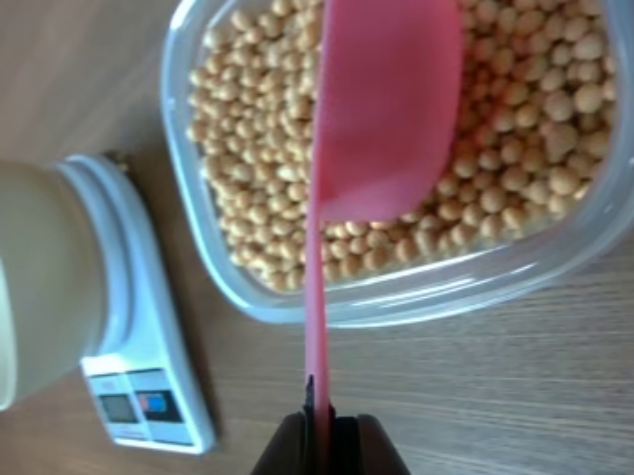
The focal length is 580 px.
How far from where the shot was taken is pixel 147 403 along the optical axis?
1.322 ft

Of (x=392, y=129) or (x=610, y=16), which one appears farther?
(x=392, y=129)

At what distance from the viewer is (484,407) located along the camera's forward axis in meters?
0.218

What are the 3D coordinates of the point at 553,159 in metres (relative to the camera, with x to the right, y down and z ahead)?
(0.061, -0.020, 0.145)

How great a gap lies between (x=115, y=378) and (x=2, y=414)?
0.529 metres

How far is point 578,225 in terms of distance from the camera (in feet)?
0.369

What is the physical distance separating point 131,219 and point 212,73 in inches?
7.65

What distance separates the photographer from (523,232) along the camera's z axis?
0.149 metres

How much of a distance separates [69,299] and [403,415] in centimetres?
20.8

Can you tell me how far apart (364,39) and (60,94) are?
413mm

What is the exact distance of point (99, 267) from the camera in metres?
0.358

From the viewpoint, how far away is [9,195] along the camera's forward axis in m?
0.328

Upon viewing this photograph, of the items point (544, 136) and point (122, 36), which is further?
point (122, 36)

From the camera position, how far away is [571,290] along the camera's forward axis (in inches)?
7.30

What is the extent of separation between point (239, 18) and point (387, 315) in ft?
0.350

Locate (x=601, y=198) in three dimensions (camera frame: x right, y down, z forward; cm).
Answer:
(5.4, -0.7, 10.7)

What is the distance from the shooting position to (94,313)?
358mm

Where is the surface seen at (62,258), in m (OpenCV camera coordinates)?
(-0.148, 0.012, 0.337)

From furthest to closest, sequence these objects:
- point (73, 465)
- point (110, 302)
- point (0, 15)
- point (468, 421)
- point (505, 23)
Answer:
point (73, 465) → point (0, 15) → point (110, 302) → point (468, 421) → point (505, 23)

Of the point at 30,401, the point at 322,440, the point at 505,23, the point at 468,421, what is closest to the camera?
the point at 322,440

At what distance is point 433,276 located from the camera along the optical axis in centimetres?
14.3

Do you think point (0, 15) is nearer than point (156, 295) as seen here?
No

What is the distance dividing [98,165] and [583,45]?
0.327 meters
